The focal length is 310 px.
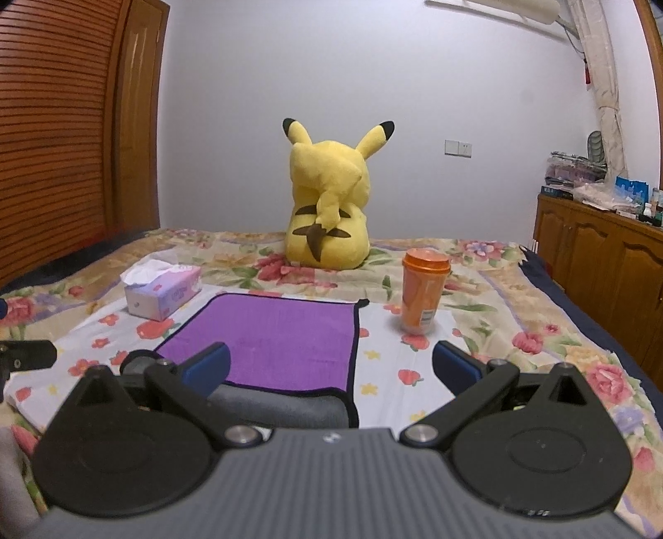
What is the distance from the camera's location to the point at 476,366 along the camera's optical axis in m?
0.10

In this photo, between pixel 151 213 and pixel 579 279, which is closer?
pixel 579 279

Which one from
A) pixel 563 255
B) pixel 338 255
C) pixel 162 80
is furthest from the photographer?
pixel 162 80

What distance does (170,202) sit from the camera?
187.3 centimetres

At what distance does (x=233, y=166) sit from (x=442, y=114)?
1297 mm

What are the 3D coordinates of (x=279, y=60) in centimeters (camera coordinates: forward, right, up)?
(150.0, -32.0, 126.8)

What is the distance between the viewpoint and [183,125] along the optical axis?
1.68m

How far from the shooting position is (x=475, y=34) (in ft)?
4.28

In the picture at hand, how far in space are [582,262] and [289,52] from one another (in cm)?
198.2

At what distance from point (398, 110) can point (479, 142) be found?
516 mm

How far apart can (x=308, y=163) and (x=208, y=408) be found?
744mm

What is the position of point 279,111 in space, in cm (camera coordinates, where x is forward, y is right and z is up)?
(161.7, -31.8, 94.9)

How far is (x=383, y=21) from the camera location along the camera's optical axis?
4.448 feet

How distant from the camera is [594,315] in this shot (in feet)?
3.37

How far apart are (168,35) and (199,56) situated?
394 mm

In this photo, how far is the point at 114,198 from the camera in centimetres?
87.6

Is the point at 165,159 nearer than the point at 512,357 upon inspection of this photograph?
No

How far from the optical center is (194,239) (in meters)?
1.02

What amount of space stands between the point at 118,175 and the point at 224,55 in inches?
47.66

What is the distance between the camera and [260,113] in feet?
5.34

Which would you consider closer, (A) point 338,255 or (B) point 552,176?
(A) point 338,255

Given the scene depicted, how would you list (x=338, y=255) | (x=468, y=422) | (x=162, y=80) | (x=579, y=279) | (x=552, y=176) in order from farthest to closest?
(x=162, y=80) > (x=552, y=176) > (x=579, y=279) > (x=338, y=255) > (x=468, y=422)

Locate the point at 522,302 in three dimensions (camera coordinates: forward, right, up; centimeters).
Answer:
(65.9, 47.0, -7.4)
